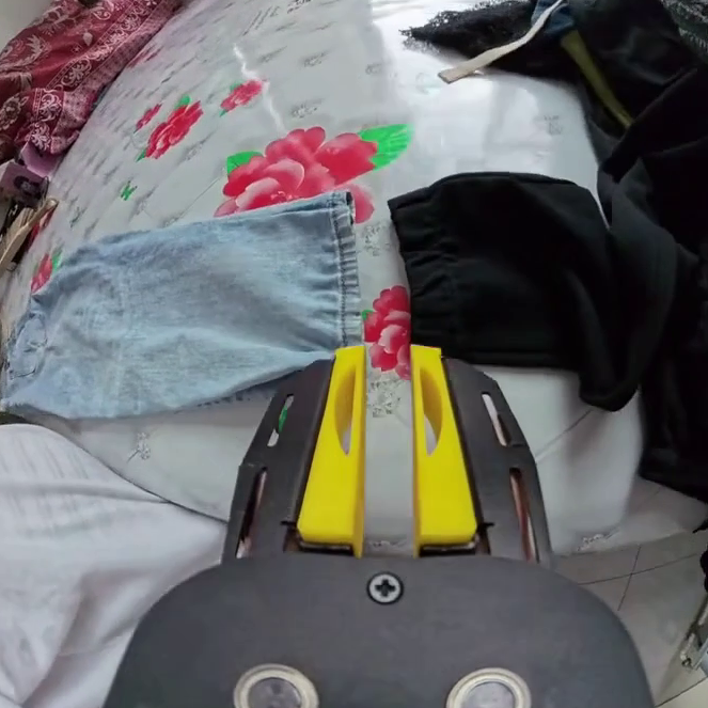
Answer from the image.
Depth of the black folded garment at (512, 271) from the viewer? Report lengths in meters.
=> about 0.200 m
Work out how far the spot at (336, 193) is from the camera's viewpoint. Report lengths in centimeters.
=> about 24.5 cm
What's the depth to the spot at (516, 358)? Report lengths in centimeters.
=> about 19.8 cm
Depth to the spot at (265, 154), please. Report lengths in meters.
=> about 0.301 m
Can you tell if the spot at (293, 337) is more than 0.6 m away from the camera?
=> no
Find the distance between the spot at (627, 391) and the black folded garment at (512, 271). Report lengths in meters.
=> about 0.117 m
